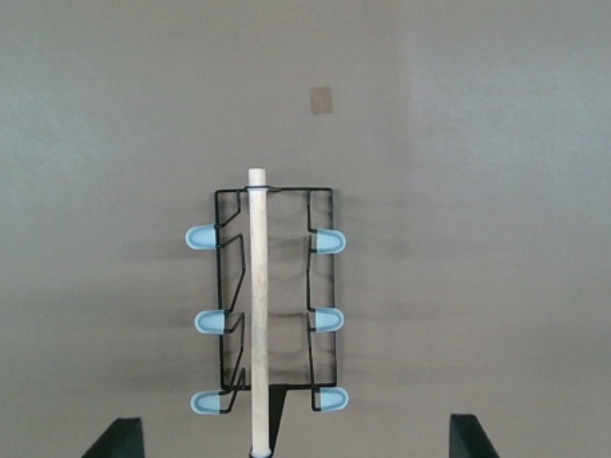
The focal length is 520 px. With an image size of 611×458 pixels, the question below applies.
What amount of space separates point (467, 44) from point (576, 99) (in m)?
0.140

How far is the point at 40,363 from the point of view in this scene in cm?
60.9

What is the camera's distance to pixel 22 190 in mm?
597

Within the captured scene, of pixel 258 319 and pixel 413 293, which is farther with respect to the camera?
pixel 413 293

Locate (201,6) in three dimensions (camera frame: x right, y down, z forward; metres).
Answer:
(-0.115, -0.247, 0.578)

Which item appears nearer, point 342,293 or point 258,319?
point 258,319

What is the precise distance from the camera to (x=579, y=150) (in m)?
0.573

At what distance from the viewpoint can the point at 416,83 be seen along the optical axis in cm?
57.5

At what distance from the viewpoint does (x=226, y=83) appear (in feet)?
1.911

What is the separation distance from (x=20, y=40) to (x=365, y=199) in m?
0.422

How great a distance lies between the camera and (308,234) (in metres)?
0.590

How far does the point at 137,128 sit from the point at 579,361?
57.5 centimetres

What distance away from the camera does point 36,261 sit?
1.974ft

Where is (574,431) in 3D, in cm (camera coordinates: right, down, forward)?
(31.8, 24.1, 59.3)

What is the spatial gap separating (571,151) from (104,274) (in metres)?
0.550

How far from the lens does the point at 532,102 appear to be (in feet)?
1.877

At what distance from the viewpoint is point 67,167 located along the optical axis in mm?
594

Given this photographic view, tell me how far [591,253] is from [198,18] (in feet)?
1.704

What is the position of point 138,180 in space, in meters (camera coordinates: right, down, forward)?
(-0.187, -0.054, 0.593)

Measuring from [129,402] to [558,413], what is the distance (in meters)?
0.502

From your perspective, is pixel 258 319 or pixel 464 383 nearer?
pixel 258 319
